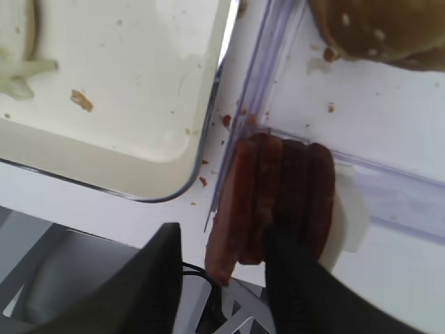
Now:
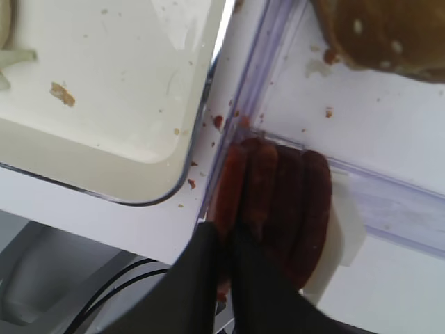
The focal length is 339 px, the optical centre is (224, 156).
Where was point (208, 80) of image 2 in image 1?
[216, 79]
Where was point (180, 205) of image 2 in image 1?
[193, 203]
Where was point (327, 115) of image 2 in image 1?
[330, 110]
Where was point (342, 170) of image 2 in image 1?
[346, 163]
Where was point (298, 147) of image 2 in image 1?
[303, 142]
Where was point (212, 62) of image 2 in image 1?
[219, 63]
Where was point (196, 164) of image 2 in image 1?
[207, 162]
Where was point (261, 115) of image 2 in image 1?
[267, 113]
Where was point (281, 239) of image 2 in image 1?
[288, 224]
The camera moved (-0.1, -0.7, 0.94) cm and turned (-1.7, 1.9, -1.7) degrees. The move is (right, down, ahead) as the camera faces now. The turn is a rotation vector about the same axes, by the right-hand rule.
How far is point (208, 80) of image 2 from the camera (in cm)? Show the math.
Match in image 1: (216, 79)
Lens distortion: small
Corrected for the turn = (216, 79) rotated by (1.7, -1.9, 1.7) degrees = (207, 68)
Parallax in y = 68 - 80 = -12 px
Pixels from centre = 68 - 156 = -88 px
Depth = (focal length · move down - pixels from centre · move ahead) / parallax = (339 · (-0.7) - (-88) · 0.94) / (-12) = (-237.3 - (-82.72)) / (-12) = -154.58 / (-12) = 12.9 cm
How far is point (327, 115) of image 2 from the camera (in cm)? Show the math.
Match in image 1: (330, 110)
Lens distortion: small
Corrected for the turn = (330, 110) rotated by (1.7, -1.9, 1.7) degrees = (320, 103)
Parallax in y = 103 - 115 = -12 px
Pixels from centre = 103 - 156 = -53 px
Depth = (focal length · move down - pixels from centre · move ahead) / parallax = (339 · (-0.7) - (-53) · 0.94) / (-12) = (-237.3 - (-49.82)) / (-12) = -187.48 / (-12) = 15.6 cm
